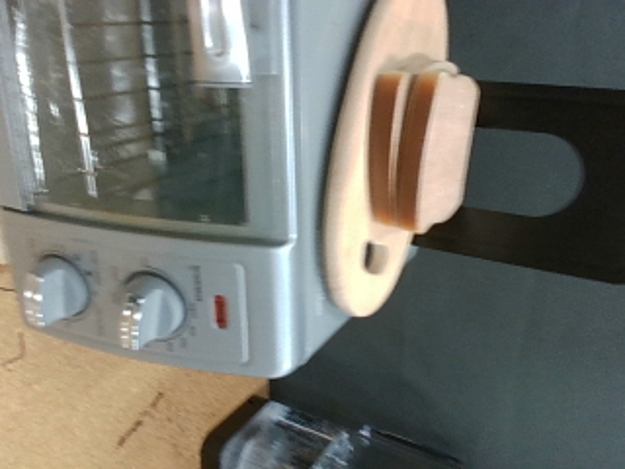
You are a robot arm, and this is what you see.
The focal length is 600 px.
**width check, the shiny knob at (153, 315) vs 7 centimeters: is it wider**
No.

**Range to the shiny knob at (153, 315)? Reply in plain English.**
The shiny knob at (153, 315) lies at roughly 31.2 centimeters from the camera.

